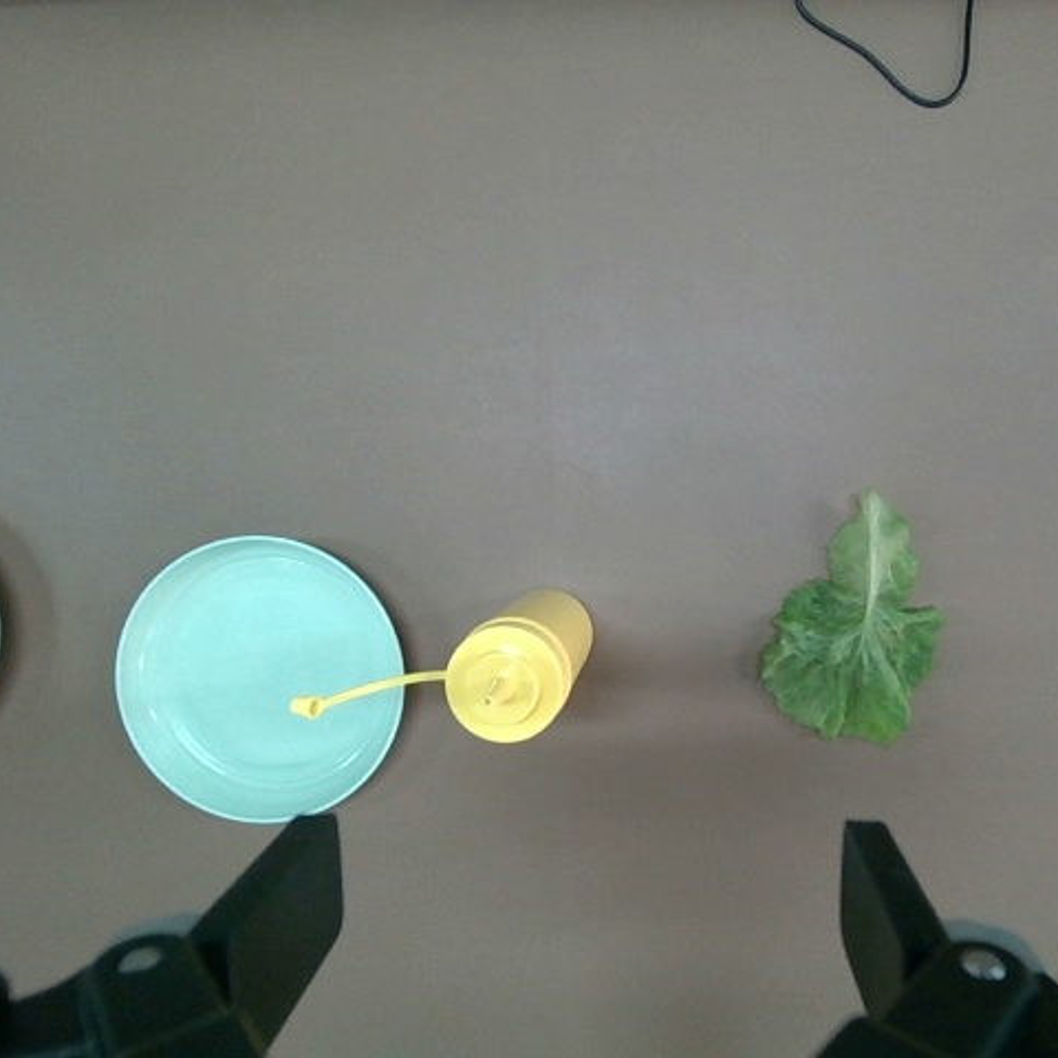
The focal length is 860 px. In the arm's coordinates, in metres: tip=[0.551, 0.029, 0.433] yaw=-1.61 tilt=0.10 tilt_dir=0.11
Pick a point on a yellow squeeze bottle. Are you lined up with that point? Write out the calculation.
Yellow squeeze bottle: at (514, 668)
Going straight down, the gripper lands at: (644, 607)
Gap right in the image ≈ -0.063 m
Gap up in the image ≈ -0.012 m
Image right, in the arm's axes = (cos(yaw), sin(yaw)) = (cos(-1.61), sin(-1.61)) = (-0.039, -0.999)
Image up, in the arm's axes = (-sin(yaw), cos(yaw)) = (0.999, -0.039)
Move = gap right × image right + gap up × image up = -0.063 × (-0.039, -0.999) + (-0.012) × (0.999, -0.039) = (-0.010, 0.063) m
Target = tip + move = (0.551, 0.029) + (-0.010, 0.063) = (0.541, 0.092) m
Distance to move = √((-0.010)² + 0.063²) = 0.064 m
Lined up (within 0.02 m)? 0.064 ≥ 0.02, so no
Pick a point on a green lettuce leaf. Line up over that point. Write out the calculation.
Green lettuce leaf: at (854, 640)
Going straight down, the gripper lands at: (644, 607)
Gap right in the image ≈ 0.143 m
Gap up in the image ≈ -0.021 m
Image right, in the arm's axes = (cos(yaw), sin(yaw)) = (cos(-1.61), sin(-1.61)) = (-0.039, -0.999)
Image up, in the arm's axes = (-sin(yaw), cos(yaw)) = (0.999, -0.039)
Move = gap right × image right + gap up × image up = 0.143 × (-0.039, -0.999) + (-0.021) × (0.999, -0.039) = (-0.027, -0.142) m
Target = tip + move = (0.551, 0.029) + (-0.027, -0.142) = (0.524, -0.113) m
Distance to move = √((-0.027)² + (-0.142)²) = 0.145 m
Already lined up (within 0.02 m)? 0.145 ≥ 0.02, so no
